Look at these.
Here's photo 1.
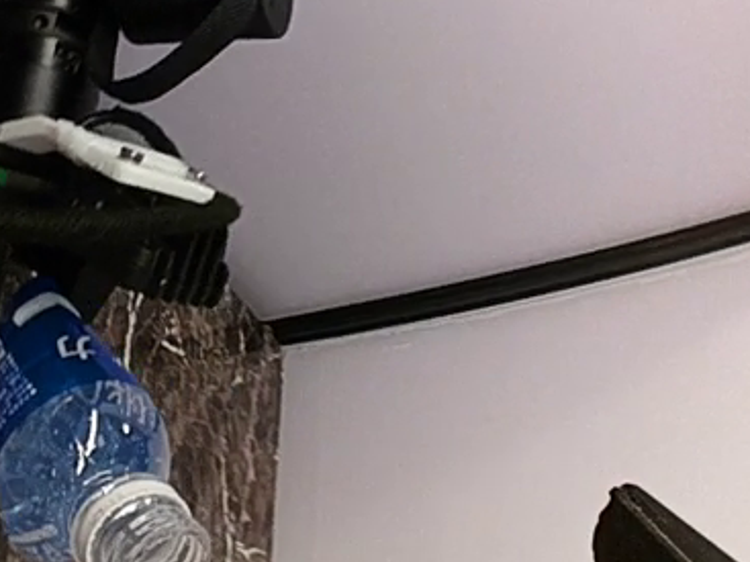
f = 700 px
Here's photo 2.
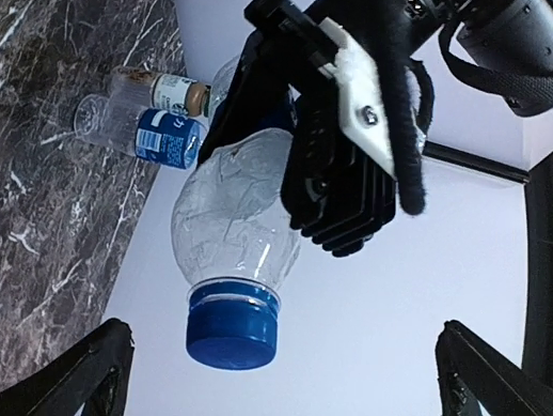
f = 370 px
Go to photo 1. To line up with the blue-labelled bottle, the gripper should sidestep left.
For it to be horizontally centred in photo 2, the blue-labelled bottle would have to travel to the right.
